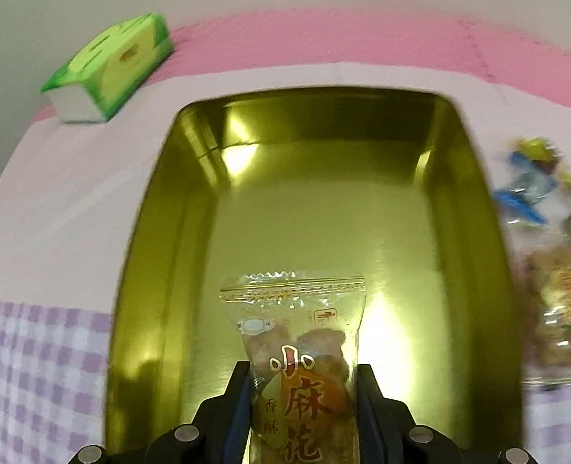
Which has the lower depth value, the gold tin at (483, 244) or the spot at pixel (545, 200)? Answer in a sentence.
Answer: Between the spot at pixel (545, 200) and the gold tin at (483, 244), the nearer to the camera turns out to be the gold tin at (483, 244).
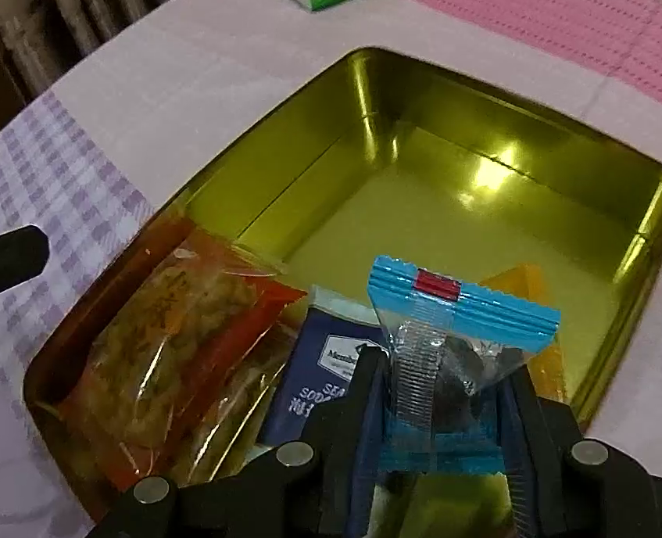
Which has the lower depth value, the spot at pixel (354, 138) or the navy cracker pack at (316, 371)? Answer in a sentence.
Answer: Between the navy cracker pack at (316, 371) and the spot at pixel (354, 138), the nearer to the camera turns out to be the navy cracker pack at (316, 371).
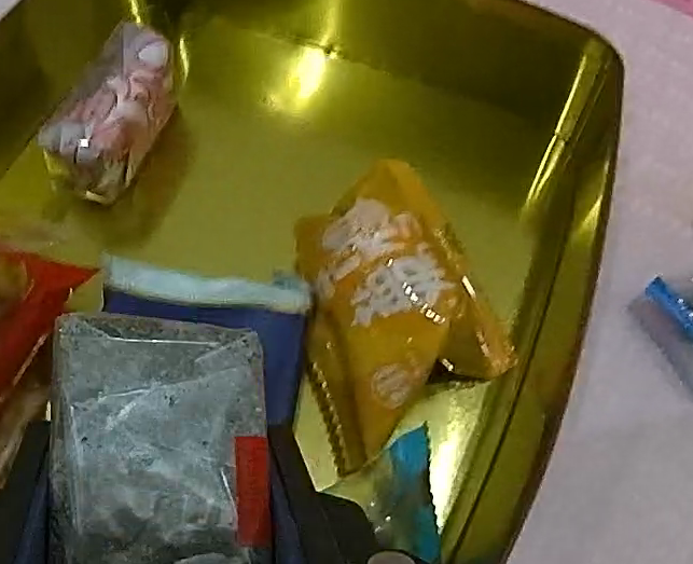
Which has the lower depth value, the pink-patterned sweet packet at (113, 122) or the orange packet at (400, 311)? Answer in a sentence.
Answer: Between the orange packet at (400, 311) and the pink-patterned sweet packet at (113, 122), the nearer to the camera turns out to be the orange packet.
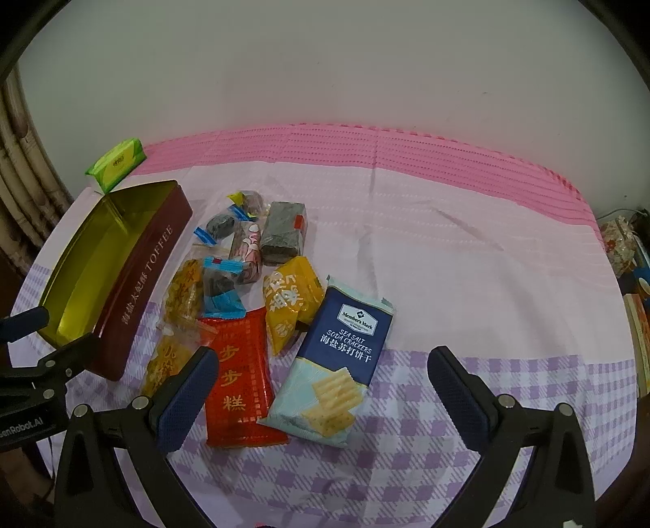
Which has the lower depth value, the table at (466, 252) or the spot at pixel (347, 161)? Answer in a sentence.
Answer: Between the spot at pixel (347, 161) and the table at (466, 252), the nearer to the camera turns out to be the table at (466, 252).
